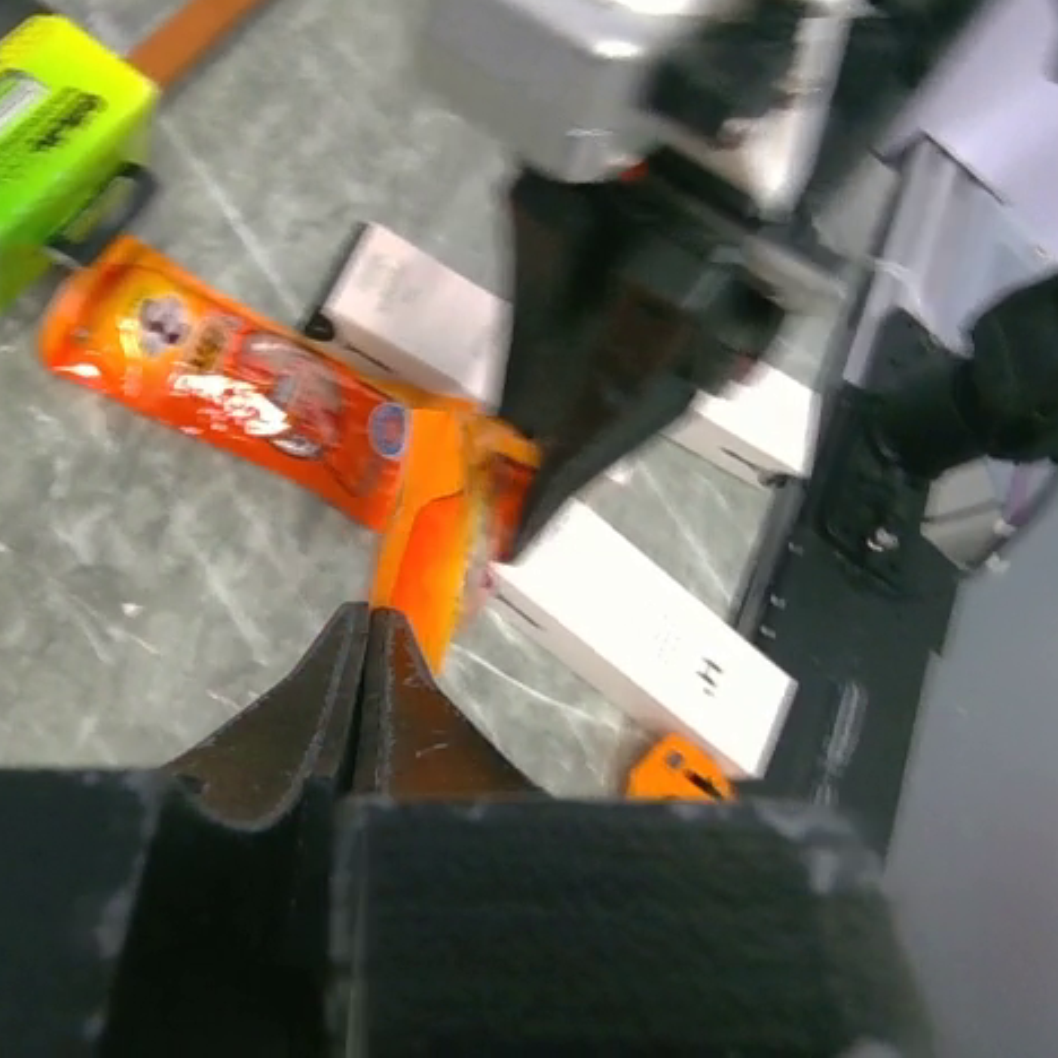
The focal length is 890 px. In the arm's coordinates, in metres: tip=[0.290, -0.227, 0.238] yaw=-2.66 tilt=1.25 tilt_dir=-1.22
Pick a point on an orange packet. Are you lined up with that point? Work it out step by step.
Orange packet: pixel (134, 328)
Going straight down, the gripper lands at: (182, 742)
Gap right in the picture: about -0.040 m
Gap up in the picture: about 0.164 m
Picture right, in the arm's axes = (cos(yaw), sin(yaw)) = (cos(-2.66), sin(-2.66)) = (-0.886, -0.463)
Picture up, in the arm's axes = (-sin(yaw), cos(yaw)) = (0.463, -0.886)
Move = gap right * picture right + gap up * picture up = -0.040 * (-0.886, -0.463) + 0.164 * (0.463, -0.886) = (0.111, -0.127) m
New position = tip + move = (0.290, -0.227) + (0.111, -0.127) = (0.401, -0.354) m
Distance to move = sqrt(0.111^2 + (-0.127)^2) = 0.169 m
Lined up (within 0.02 m)? 0.169 >= 0.02, so no
